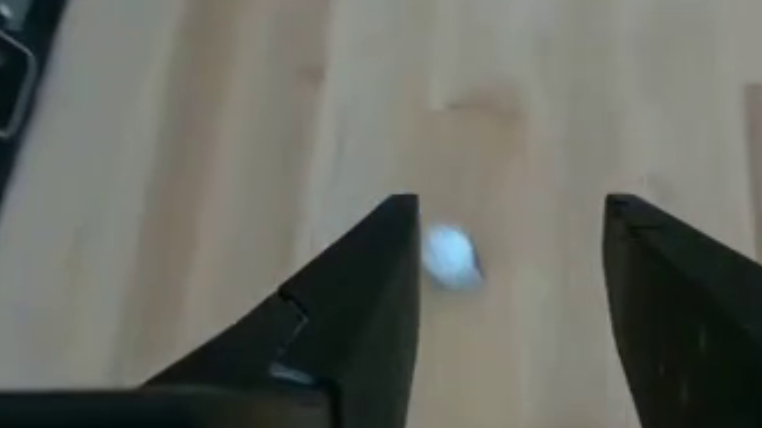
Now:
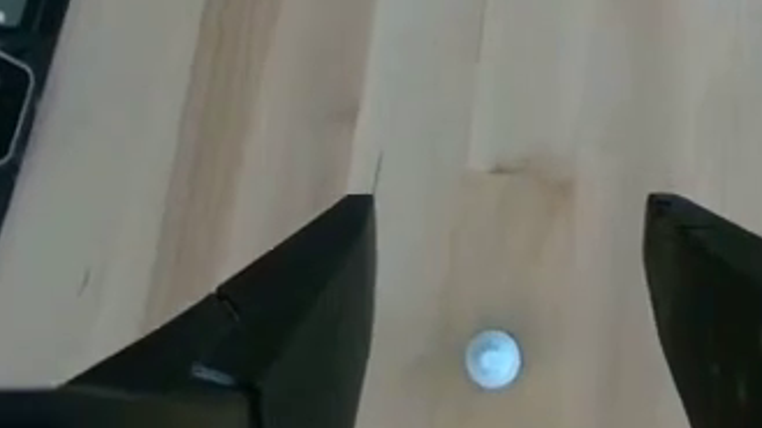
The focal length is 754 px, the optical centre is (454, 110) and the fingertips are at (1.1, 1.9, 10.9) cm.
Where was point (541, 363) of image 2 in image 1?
[502, 273]
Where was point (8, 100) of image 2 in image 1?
[10, 77]
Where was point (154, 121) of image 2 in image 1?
[141, 94]
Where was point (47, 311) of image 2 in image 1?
[44, 268]
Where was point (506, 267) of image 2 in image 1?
[465, 190]
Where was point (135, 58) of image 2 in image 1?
[124, 42]
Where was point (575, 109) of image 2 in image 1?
[521, 50]
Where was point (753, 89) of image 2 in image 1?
[680, 21]
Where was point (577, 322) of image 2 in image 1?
[533, 235]
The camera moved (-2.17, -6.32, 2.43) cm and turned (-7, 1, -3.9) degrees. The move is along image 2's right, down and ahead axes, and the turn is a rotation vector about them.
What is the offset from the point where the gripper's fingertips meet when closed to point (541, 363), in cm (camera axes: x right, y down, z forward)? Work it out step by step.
Match in image 1: (502, 273)
Lens distortion: small
Corrected for the turn = (502, 273) rotated by (7, -1, 3.9) degrees = (480, 181)
Shift in y = 181 − 363 = -182 px
Pixels from centre = 181 − 110 = 71 px
Depth = (focal length × move down − pixels from centre × move ahead) / shift = (754 × (-6.32) − 71 × 2.43) / (-182) = (-4765.28 − 172.53) / (-182) = -4937.81 / (-182) = 27.1 cm
Right of the camera = (x − centre x) × depth / focal length = (541 − 454) × 27.1 / 754 = 3.1 cm
Down from the camera = (y − centre y) × depth / focal length = (363 − 110) × 27.1 / 754 = 9.1 cm
From the fingertips = (right, down, depth) − fingertips = (3.1, 9.1, 27.1) − (1.1, 1.9, 10.9) = (2.0, 7.2, 16.2) cm
Between the fingers? no
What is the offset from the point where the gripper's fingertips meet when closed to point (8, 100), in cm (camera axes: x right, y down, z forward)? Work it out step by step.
Match in image 1: (10, 77)
Lens distortion: small
Corrected for the turn = (10, 77) rotated by (7, -1, 3.9) degrees = (-8, -49)
Shift in y = -49 − 100 = -149 px
Pixels from centre = -49 − 110 = -159 px
Depth = (focal length × move down − pixels from centre × move ahead) / shift = (754 × (-6.32) − (-159) × 2.43) / (-149) = (-4765.28 − (-386.37)) / (-149) = -4378.91 / (-149) = 29.4 cm
Right of the camera ≈ -17.6 cm
Down from the camera ≈ -0.4 cm
From the fingertips = (right, down, depth) − fingertips = (-17.6, -0.4, 29.4) − (1.1, 1.9, 10.9) = (-18.7, -2.3, 18.5) cm
Between the fingers? no
